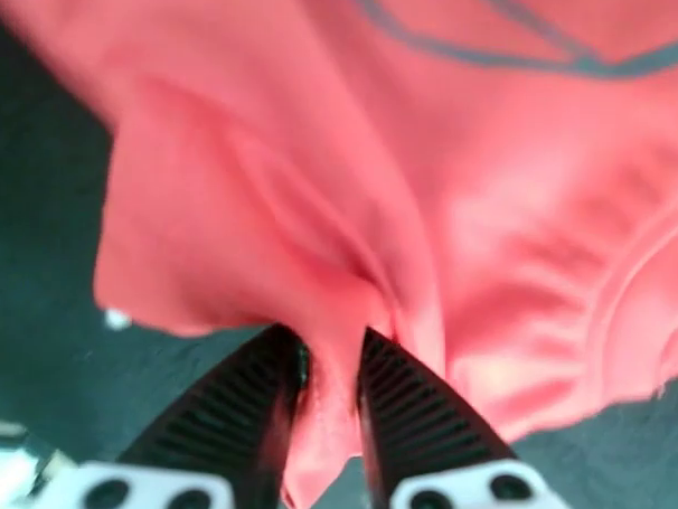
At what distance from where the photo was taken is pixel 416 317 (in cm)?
14.7

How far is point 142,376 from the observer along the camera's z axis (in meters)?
0.198

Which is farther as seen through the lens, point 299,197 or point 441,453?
point 299,197

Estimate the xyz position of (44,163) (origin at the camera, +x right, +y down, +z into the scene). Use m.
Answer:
(-0.090, -0.028, 0.156)

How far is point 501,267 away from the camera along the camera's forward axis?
0.476 ft

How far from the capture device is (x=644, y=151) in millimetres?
128

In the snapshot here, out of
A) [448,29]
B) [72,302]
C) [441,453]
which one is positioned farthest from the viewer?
[72,302]

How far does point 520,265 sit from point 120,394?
0.525 ft

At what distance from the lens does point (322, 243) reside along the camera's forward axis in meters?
0.141

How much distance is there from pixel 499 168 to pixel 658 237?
1.89 inches

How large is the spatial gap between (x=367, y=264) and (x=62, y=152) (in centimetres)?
9.8

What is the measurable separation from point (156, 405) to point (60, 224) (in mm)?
83

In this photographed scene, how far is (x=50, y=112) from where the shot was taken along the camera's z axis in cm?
14.7

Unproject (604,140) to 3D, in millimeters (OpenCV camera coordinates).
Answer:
(67, -29, 128)

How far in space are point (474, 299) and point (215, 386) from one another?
0.081m

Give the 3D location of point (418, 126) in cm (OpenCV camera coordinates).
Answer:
(2.1, -3.3, 13.0)

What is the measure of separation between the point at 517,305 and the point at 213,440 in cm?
9.6

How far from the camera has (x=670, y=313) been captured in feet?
0.475

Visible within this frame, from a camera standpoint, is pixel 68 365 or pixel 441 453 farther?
pixel 68 365

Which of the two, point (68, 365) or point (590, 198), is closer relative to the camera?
point (590, 198)

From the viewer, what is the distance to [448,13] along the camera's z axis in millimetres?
118

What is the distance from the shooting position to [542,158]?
130 mm

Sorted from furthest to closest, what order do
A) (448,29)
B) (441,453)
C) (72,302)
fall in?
(72,302)
(448,29)
(441,453)
